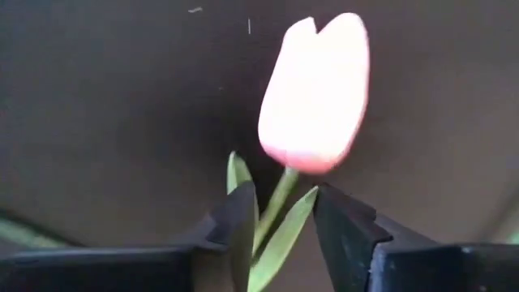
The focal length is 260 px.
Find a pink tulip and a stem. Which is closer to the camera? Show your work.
Pink tulip: at (316, 94), depth ≈ 8.4 cm
Stem: at (274, 202), depth ≈ 11.1 cm
Comparison: 8.4 < 11.1
Closer: pink tulip
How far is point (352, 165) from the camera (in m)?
0.11
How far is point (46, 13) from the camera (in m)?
0.09
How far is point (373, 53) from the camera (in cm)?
9.3
